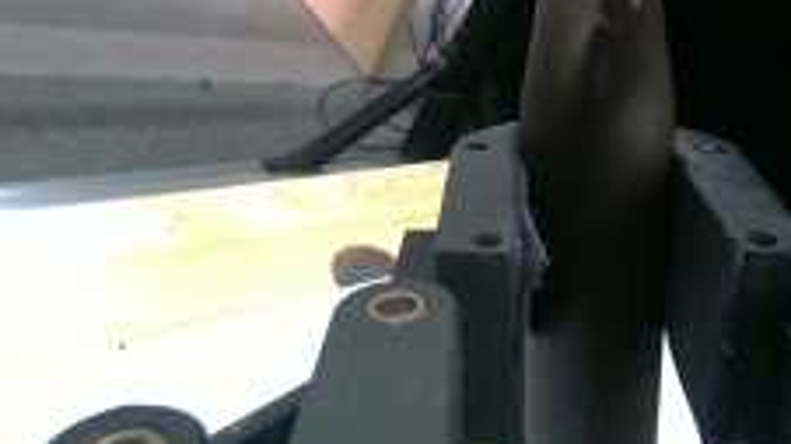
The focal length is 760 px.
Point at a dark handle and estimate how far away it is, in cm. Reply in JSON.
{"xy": [593, 358], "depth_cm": 9.7}
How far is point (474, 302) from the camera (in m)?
0.079
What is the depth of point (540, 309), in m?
0.099
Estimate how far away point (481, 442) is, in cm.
8.4
